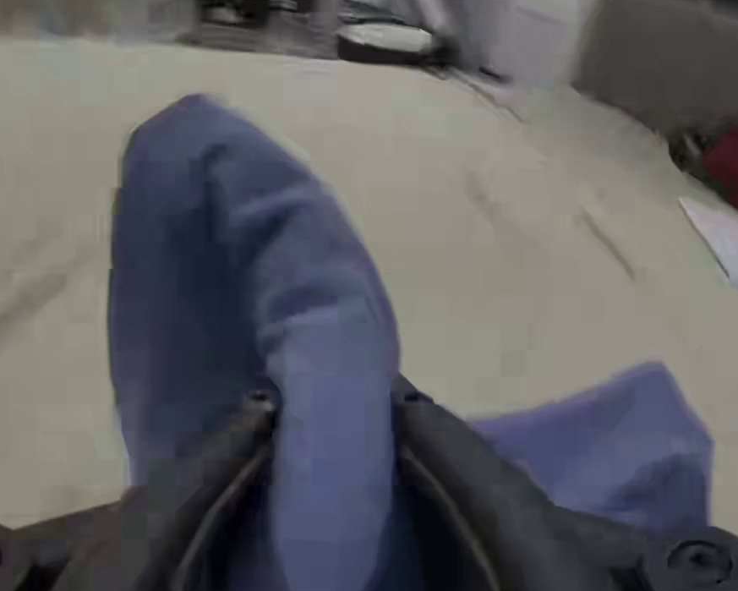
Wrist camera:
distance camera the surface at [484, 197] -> 54.9 cm
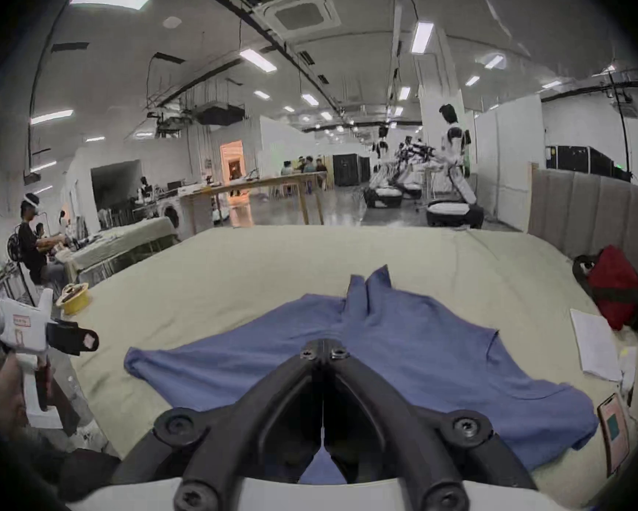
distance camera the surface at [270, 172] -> 207.0 cm
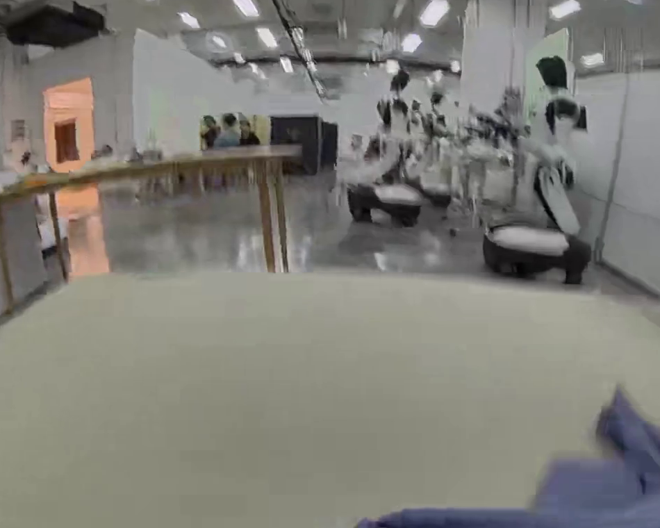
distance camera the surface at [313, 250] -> 302.5 cm
